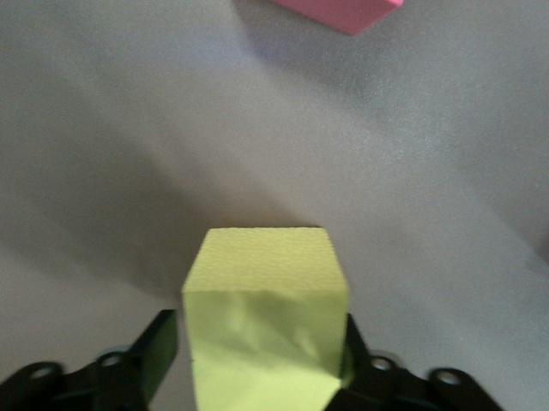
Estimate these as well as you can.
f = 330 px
<question>What depth would a depth sensor at the camera report for point <129, 161>? Answer in cm.</question>
<answer>15.8 cm</answer>
<question>Which is the closer of the two, point <140, 263> or point <61, 135>?</question>
<answer>point <61, 135></answer>
<question>Estimate depth: point <531, 39>. Answer in cm.</question>
<answer>14.5 cm</answer>
<question>Estimate how far from the lens point <59, 209> is. Answer in cm.</question>
<answer>16.5 cm</answer>
<question>Which would the camera see as farther away: point <171, 94> or point <327, 342>?</question>
<answer>point <171, 94></answer>
<question>How distant is point <171, 94> from point <531, 39>? Answer in cm.</question>
<answer>16.1 cm</answer>
